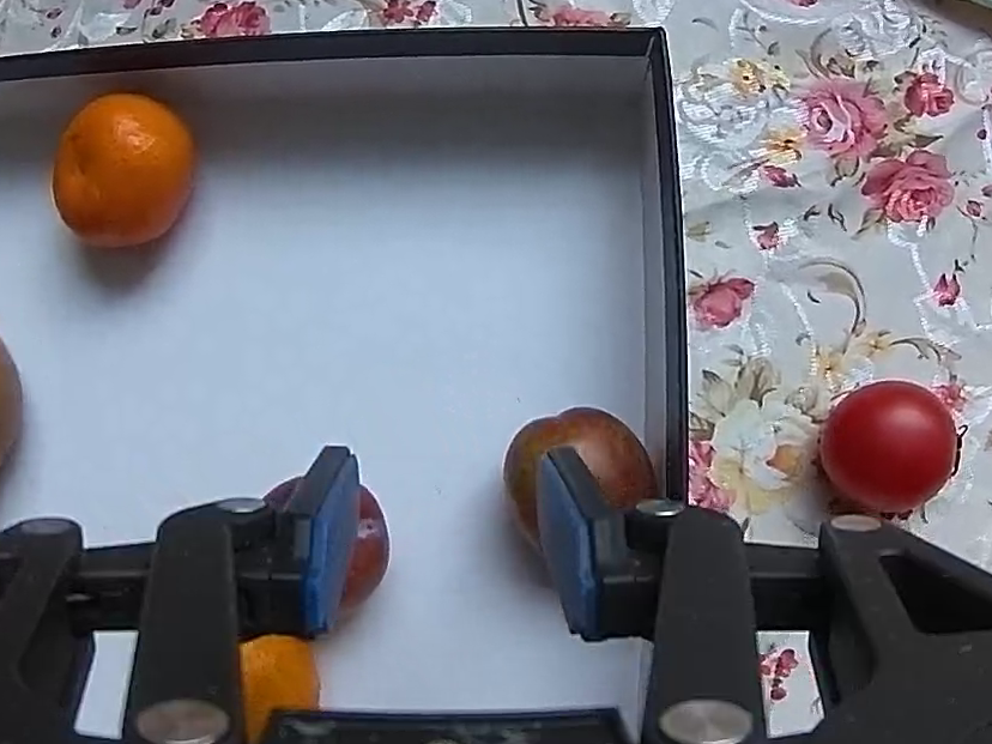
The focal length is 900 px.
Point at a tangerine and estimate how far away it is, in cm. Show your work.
Location: (122, 169)
Edges: (112, 246), (134, 94)
Size in pixels = sqrt((134 - 112)^2 + (246 - 94)^2) = 154 px
True size ≈ 4.1 cm
Depth = focal length * true size / size in pixels = 900 * 4.1 / 154 = 24.0 cm
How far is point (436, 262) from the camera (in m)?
0.239
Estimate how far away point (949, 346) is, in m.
0.221
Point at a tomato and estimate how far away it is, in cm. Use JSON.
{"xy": [888, 445], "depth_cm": 19.3}
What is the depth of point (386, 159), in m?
0.248
